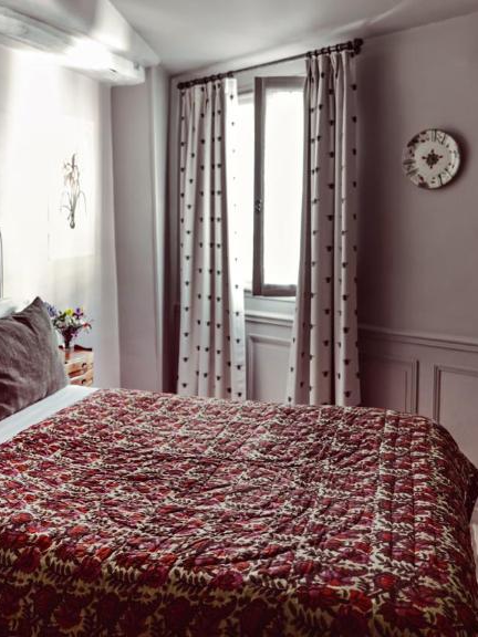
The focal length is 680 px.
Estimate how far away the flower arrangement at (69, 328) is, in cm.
391.2
